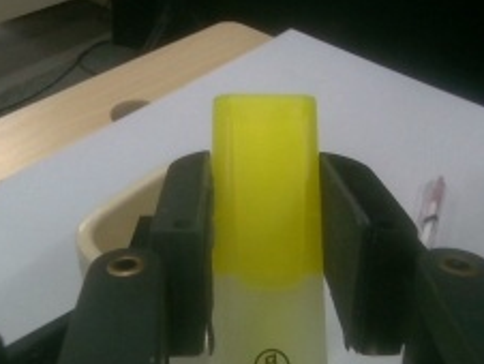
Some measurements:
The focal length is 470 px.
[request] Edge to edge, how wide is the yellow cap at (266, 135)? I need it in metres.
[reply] 0.02 m
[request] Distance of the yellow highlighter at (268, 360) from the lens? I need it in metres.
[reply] 0.08 m
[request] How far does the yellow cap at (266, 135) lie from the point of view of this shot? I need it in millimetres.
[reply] 88 mm
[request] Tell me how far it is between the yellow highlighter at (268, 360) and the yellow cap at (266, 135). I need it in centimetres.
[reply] 4 cm
